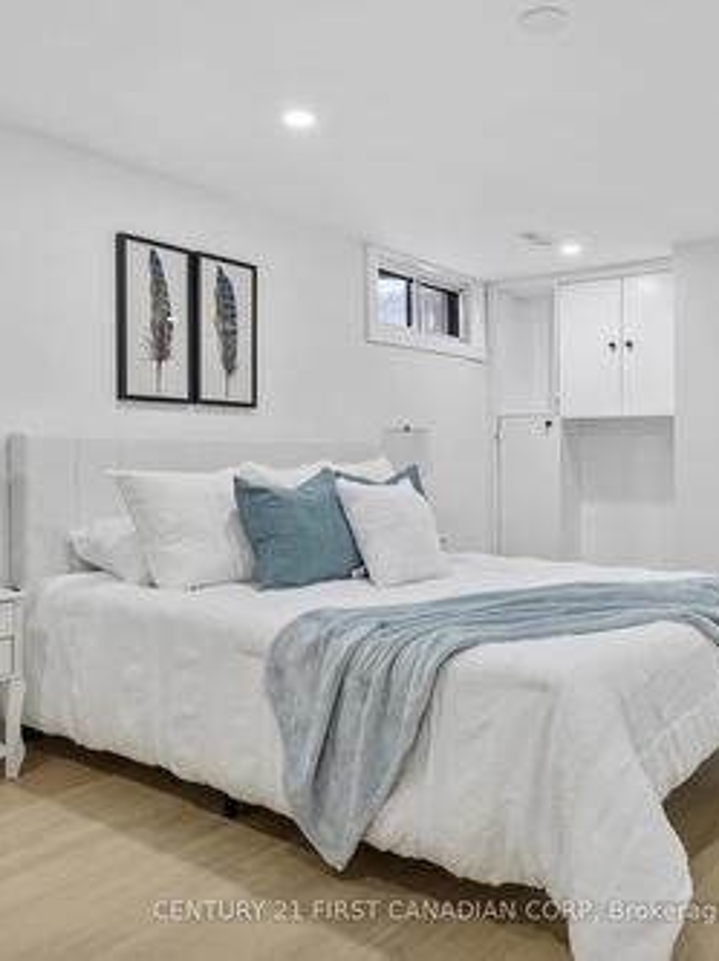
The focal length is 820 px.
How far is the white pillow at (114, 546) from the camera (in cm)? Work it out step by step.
Endpoints: (72, 550), (142, 550)
Physical size ≈ 25.9 cm
Apparent size = 142 − 72 = 70 px
Depth = focal length × physical size ÷ apparent size = 820 × 25.9 ÷ 70 = 303.4 cm
